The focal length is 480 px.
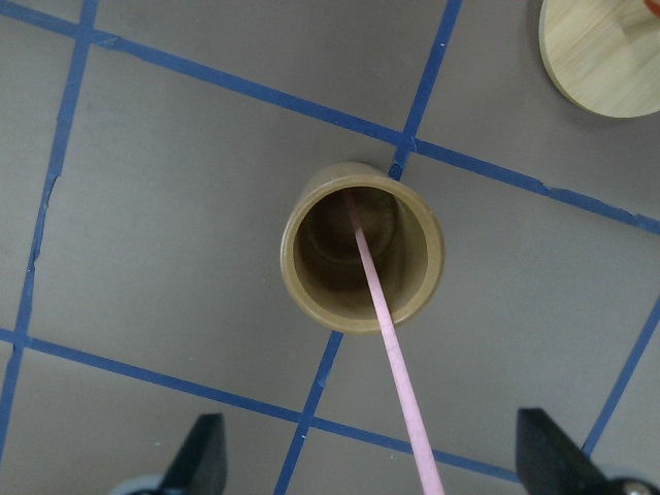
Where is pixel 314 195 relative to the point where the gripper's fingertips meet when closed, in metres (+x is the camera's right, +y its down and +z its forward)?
(-0.020, -0.083, 0.070)

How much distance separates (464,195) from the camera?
14.19 inches

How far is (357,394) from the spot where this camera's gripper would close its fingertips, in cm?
24.5

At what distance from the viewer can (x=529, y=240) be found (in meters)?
0.37

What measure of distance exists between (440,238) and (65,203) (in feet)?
0.92

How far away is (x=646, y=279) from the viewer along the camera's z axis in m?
0.38

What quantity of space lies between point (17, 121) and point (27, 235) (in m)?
0.08

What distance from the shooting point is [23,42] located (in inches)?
13.07

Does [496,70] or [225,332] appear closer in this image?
[496,70]

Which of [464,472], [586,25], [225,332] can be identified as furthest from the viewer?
[464,472]

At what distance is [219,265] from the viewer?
370 mm

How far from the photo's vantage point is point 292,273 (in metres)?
0.24

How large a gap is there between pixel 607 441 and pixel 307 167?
0.35 m

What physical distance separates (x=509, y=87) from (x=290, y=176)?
171 mm

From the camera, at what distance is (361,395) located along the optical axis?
0.40m

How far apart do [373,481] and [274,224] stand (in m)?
0.24

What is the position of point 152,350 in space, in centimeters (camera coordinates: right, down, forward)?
(-14.4, 8.2, 38.4)

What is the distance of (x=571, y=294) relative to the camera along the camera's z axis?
38.0 cm

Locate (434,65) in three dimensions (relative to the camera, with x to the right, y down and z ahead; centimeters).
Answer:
(7.3, -12.9, 34.0)

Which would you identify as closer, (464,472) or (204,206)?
(204,206)

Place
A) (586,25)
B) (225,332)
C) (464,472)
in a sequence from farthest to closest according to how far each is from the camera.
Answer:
(464,472)
(225,332)
(586,25)

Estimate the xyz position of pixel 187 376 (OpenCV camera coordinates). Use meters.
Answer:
(-0.118, 0.105, 0.390)

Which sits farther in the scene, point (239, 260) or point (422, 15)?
point (239, 260)

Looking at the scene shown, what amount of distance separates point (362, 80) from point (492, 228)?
147 millimetres

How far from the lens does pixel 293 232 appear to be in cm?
24.0

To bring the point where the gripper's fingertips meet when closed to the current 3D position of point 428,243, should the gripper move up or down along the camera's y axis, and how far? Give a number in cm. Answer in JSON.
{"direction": "up", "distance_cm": 6.0}

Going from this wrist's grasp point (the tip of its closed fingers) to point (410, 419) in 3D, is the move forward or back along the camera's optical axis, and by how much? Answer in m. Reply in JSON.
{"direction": "forward", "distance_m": 0.028}
